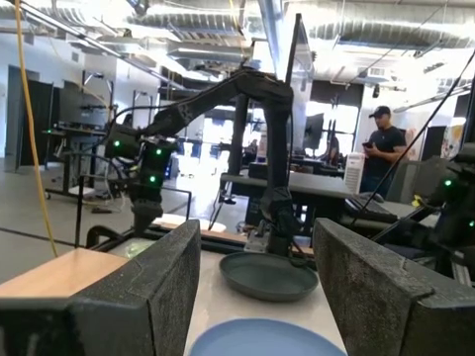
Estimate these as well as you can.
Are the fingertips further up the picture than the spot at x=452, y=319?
Yes.
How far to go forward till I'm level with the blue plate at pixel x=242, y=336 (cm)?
Approx. 23.6 centimeters.
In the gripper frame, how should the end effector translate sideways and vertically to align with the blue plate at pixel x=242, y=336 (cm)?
Right: 0.7 centimeters, down: 28.8 centimeters.
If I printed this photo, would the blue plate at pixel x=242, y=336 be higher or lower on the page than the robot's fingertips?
Lower.
